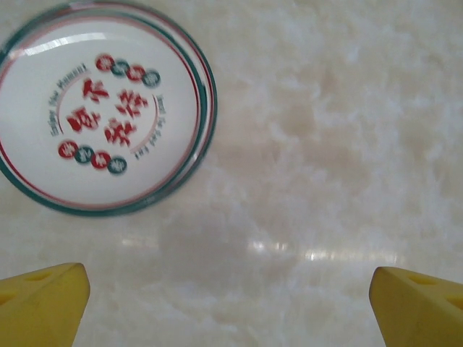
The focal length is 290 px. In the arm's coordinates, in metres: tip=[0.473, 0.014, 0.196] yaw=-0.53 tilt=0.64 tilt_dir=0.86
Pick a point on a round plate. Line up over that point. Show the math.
Round plate: at (113, 126)
Where the gripper would land: (204, 244)
Gap right in the picture ~ -0.083 m
Gap up in the picture ~ 0.102 m
Picture right, in the arm's axes = (cos(yaw), sin(yaw)) = (cos(-0.53), sin(-0.53)) = (0.863, -0.506)
Picture up, in the arm's axes = (-sin(yaw), cos(yaw)) = (0.506, 0.863)
Move = gap right * picture right + gap up * picture up = -0.083 * (0.863, -0.506) + 0.102 * (0.506, 0.863) = (-0.020, 0.130) m
Target = tip + move = (0.473, 0.014) + (-0.020, 0.130) = (0.453, 0.144) m
Length of the move = sqrt((-0.020)**2 + 0.130**2) = 0.132 m
Lined up before the move (within 0.02 m)? 0.132 >= 0.02, so no
